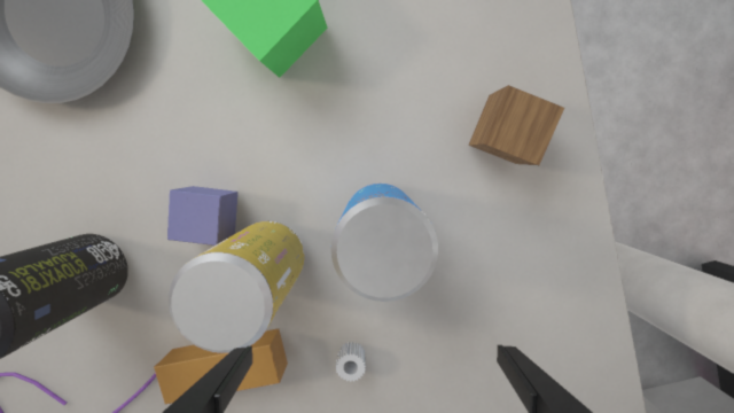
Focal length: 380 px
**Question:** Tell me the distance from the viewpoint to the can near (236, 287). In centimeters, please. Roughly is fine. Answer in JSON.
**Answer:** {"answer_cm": 23}

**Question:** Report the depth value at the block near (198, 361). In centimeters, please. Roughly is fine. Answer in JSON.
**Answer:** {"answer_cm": 33}

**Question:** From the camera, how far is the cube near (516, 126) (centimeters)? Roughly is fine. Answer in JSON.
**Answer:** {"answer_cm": 29}

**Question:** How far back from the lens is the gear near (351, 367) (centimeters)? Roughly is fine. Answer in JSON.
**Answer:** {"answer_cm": 36}

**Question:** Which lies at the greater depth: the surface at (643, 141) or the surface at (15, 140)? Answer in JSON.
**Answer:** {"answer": "surface at (643, 141)"}

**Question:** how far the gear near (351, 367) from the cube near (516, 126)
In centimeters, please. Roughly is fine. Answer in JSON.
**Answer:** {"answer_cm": 26}

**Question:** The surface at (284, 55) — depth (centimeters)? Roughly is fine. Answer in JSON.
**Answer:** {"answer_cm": 30}

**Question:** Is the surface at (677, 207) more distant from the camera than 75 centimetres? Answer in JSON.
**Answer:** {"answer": true}

